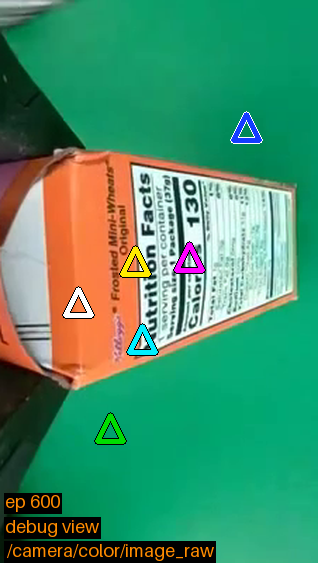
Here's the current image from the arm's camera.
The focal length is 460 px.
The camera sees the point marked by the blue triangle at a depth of 8.0 inches.
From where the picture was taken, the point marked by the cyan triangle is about 3.1 inches away.
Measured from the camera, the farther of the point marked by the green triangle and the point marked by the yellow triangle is the point marked by the green triangle.
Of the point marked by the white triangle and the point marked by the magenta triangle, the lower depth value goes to the point marked by the white triangle.
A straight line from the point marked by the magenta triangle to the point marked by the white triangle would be 1.1 inches long.
